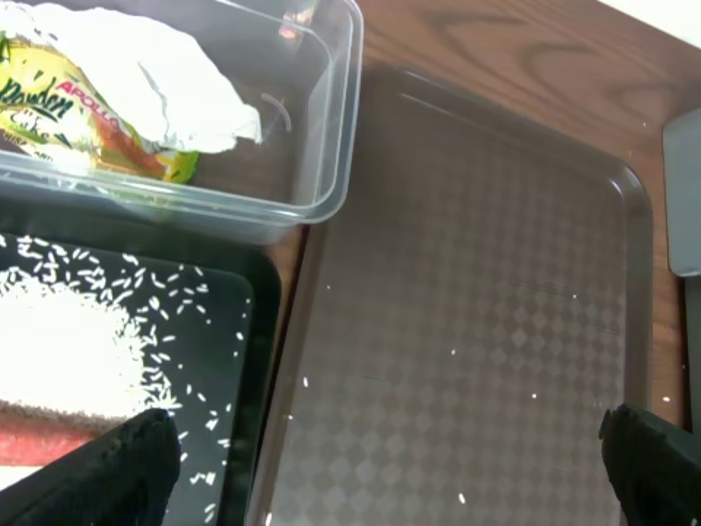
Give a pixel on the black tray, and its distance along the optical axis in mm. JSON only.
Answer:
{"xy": [232, 292], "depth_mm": 300}

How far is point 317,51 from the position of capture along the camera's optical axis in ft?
0.937

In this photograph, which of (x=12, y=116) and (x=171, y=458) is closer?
(x=171, y=458)

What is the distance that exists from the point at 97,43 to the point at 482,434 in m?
0.336

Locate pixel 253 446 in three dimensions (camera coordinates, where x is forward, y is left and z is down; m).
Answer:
(0.279, 0.056, 0.106)

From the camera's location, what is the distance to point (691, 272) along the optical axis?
0.402 m

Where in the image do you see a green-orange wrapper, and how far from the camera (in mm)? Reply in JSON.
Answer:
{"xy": [35, 108], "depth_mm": 237}

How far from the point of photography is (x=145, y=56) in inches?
10.58

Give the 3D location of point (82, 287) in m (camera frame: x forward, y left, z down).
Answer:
(0.276, 0.149, 0.014)

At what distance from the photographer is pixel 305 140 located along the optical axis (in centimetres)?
32.3

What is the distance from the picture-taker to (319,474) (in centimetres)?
29.4

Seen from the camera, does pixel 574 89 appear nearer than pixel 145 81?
No

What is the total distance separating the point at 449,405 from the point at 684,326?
25.9cm

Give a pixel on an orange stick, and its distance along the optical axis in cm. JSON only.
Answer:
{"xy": [5, 430], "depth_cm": 23.3}

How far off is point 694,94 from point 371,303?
0.452 meters

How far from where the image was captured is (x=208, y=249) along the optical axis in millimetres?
297

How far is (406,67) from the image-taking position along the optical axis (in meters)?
0.370

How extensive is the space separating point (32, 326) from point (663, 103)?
0.575 m

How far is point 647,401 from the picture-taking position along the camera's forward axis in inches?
14.88

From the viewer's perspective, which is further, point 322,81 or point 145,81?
point 322,81
